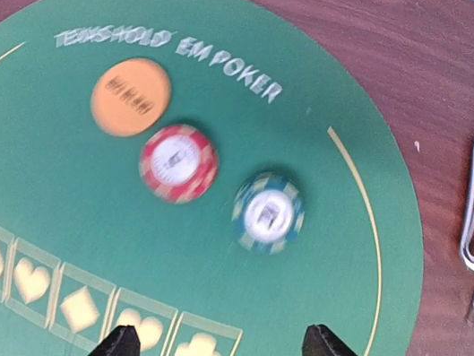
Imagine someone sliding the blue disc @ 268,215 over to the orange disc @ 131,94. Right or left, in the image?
left
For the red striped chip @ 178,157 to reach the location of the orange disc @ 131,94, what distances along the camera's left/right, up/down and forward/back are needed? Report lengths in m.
left 0.033 meters, up 0.042 meters, forward 0.010 meters
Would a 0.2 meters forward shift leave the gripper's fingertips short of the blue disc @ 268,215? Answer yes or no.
no
